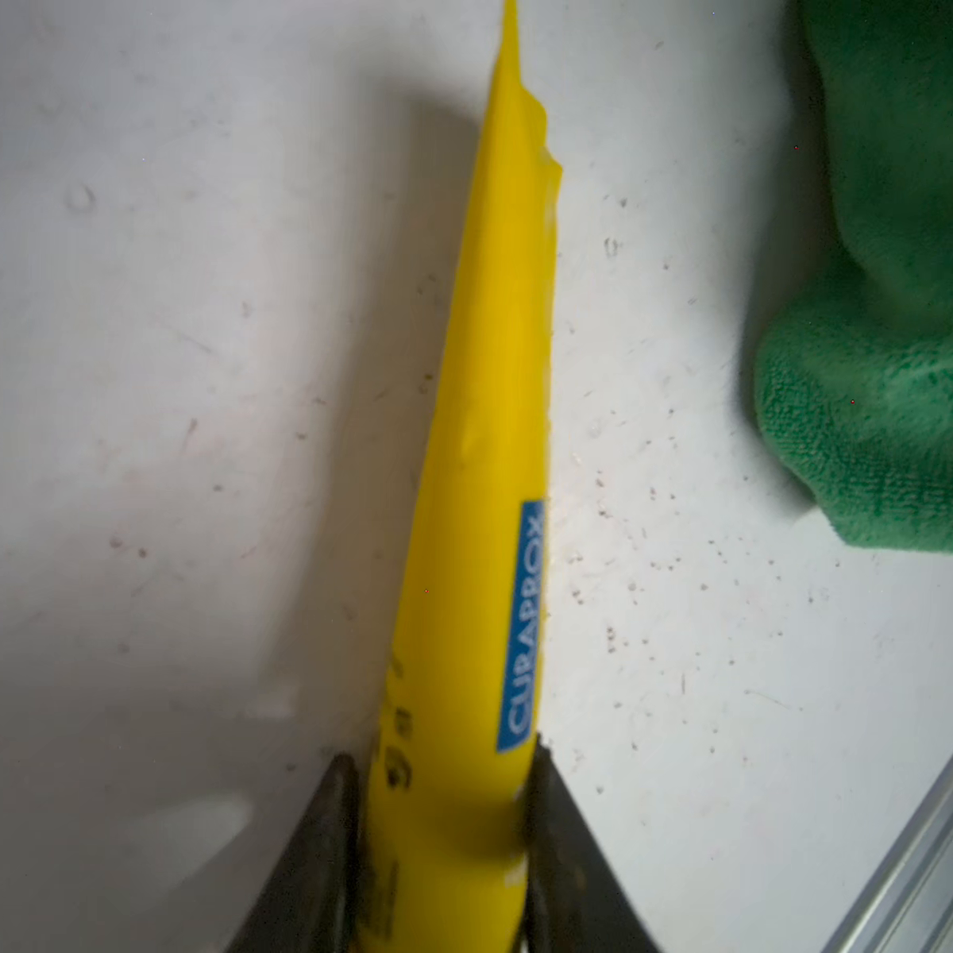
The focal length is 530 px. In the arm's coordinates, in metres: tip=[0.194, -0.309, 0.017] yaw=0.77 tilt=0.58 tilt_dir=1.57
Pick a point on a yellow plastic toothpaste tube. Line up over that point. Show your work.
Yellow plastic toothpaste tube: at (443, 825)
Going straight down, the gripper lands at: (432, 769)
Offset right in the image ≈ -0.007 m (measured parallel to the ground, though from here the point appears right of the landing spot)
Offset up in the image ≈ 0.004 m
Image right, in the arm's axes = (cos(yaw), sin(yaw)) = (cos(0.77), sin(0.77)) = (0.718, 0.696)
Image up, in the arm's axes = (-sin(yaw), cos(yaw)) = (-0.696, 0.718)
Move = offset right × image right + offset up × image up = -0.007 × (0.718, 0.696) + 0.004 × (-0.696, 0.718) = (-0.008, -0.002) m
New position = tip + move = (0.194, -0.309) + (-0.008, -0.002) = (0.186, -0.311) m
Length of the move = √((-0.008)² + (-0.002)²) = 0.008 m
Lined up before the move (within 0.02 m)? 0.008 < 0.02, so yes
